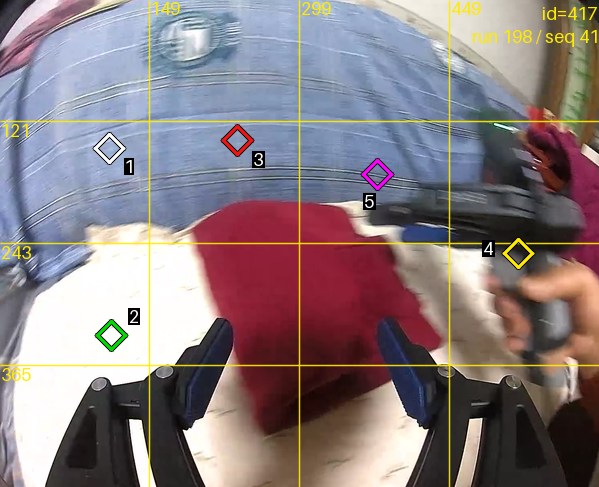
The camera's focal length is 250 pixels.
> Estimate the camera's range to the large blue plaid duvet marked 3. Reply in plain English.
The large blue plaid duvet marked 3 sits about 0.345 m away.
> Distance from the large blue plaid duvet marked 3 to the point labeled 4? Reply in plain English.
roughly 0.369 m
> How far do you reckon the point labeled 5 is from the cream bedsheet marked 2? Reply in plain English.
Estimated: 0.475 m.
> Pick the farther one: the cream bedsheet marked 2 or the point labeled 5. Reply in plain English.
The point labeled 5 is further away.
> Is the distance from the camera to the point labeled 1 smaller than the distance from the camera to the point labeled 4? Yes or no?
No.
